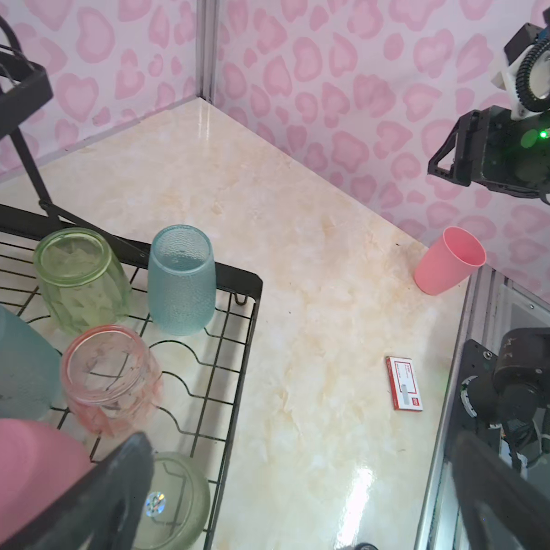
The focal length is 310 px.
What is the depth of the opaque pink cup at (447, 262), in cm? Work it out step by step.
True span ≈ 7.5 cm
Edge pixels: (431, 246), (464, 279)
Span in pixels = √((464 - 431)² + (279 - 246)²) = 47 px
Depth = focal length · true span / span in pixels = 310 · 7.5 / 47 = 49.5 cm
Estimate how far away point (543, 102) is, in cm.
26.5
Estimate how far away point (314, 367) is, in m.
0.43
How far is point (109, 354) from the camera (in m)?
0.26
